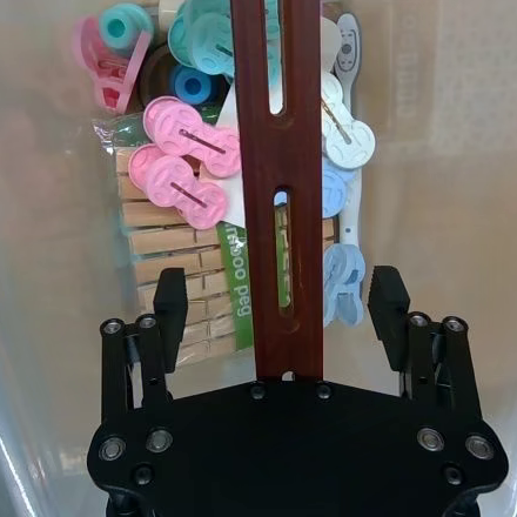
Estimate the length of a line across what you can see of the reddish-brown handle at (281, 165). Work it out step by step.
Real size ≈ 2.0 cm
Opposite edges: (242, 166), (320, 165)
Apparent size = sqrt((320 - 242)^2 + (166 - 165)^2) = 78 px
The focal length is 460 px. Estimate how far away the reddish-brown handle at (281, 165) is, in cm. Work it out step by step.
Depth = focal length * real size / apparent size = 460 * 2.0 / 78 = 11.8 cm
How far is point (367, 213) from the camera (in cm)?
30.4
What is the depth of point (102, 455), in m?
0.11
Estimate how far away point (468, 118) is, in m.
0.29
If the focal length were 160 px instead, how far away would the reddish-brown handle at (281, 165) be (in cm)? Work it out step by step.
Depth = focal length * real size / apparent size = 160 * 2.0 / 78 = 4.1 cm
